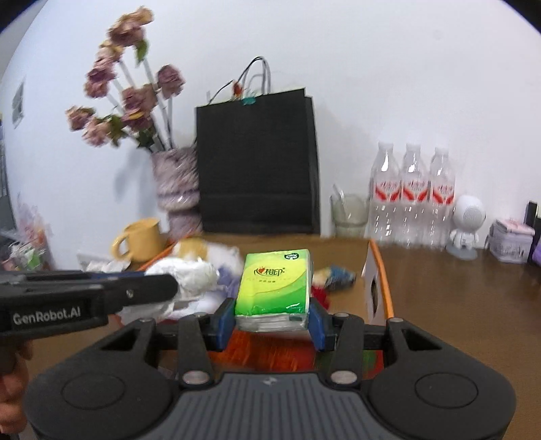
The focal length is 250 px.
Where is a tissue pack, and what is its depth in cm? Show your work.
Location: (273, 298)
Endpoints: (239, 290), (309, 290)
Size in pixels = 309 - 239 = 70 px
Real size: about 4.2 cm
Distance from the camera = focal length * real size / size in pixels = 250 * 4.2 / 70 = 15.0 cm
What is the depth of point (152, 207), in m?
0.755
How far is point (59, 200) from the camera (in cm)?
97.5
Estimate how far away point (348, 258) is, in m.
0.405
